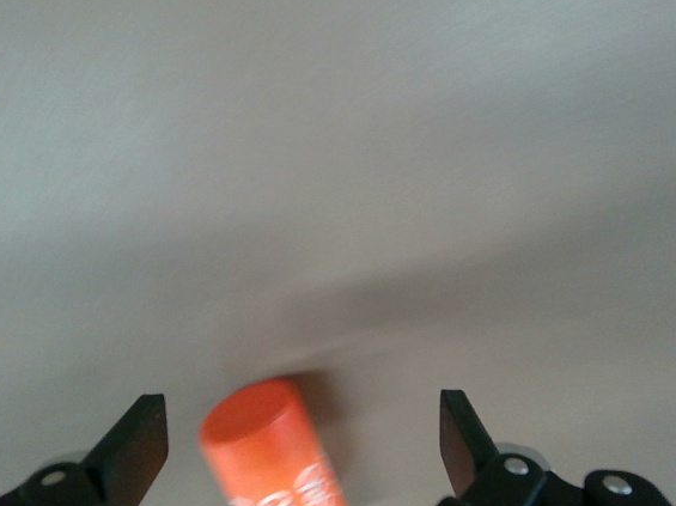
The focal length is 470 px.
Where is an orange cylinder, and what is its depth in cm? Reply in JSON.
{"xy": [261, 446], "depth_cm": 20.1}
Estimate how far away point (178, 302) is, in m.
0.23
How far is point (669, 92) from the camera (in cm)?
20.8
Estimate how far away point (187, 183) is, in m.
0.21
